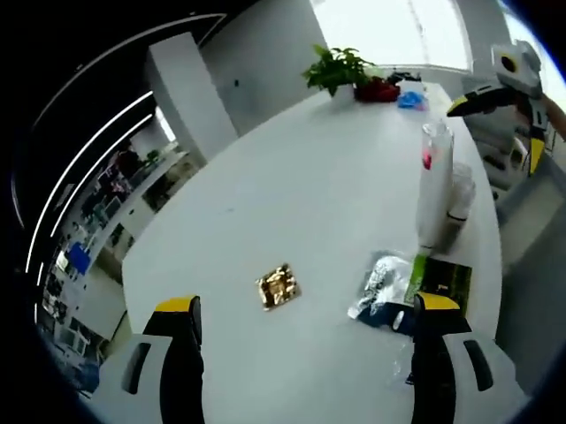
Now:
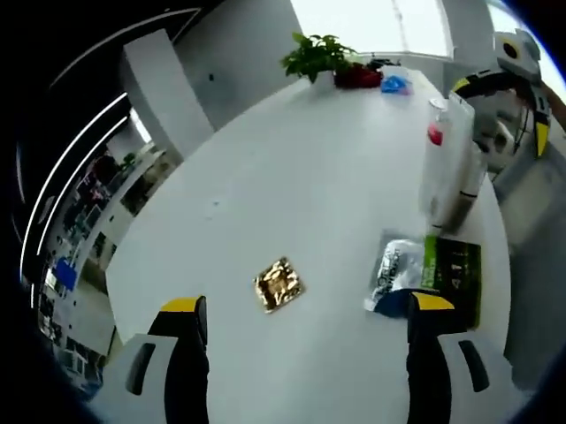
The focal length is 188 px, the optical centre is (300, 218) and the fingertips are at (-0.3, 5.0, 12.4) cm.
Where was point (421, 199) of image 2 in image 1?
[416, 218]
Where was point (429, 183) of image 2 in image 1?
[420, 205]
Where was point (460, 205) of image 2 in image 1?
[449, 227]
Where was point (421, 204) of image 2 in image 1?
[416, 223]
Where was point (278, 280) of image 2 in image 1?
[278, 283]
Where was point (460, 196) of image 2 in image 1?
[447, 219]
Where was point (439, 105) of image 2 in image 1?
[429, 131]
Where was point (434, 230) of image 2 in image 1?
[424, 250]
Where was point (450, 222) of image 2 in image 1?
[440, 243]
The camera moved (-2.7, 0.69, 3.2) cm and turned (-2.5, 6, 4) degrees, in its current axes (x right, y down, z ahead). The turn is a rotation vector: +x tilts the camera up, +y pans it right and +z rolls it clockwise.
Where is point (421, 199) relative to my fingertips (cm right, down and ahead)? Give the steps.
In image 1: (416, 218)
Lens distortion: too large to triangulate
Depth ≈ 24.6 cm
Right of the camera ≈ 18.6 cm
Down from the camera ≈ -3.0 cm
From the fingertips = (right, down, depth) - fingertips = (18.6, -3.0, 24.6) - (-0.3, 5.0, 12.4) = (18.9, -8.0, 12.2) cm
Is that point where the fingertips would close? no
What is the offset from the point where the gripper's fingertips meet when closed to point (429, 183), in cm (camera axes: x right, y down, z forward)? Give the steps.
In image 1: (420, 205)
Lens distortion: too large to triangulate
Depth ≈ 18.9 cm
Right of the camera ≈ 15.8 cm
Down from the camera ≈ -4.3 cm
From the fingertips = (right, down, depth) - fingertips = (15.8, -4.3, 18.9) - (-0.3, 5.0, 12.4) = (16.1, -9.3, 6.5) cm
Is that point where the fingertips would close? no
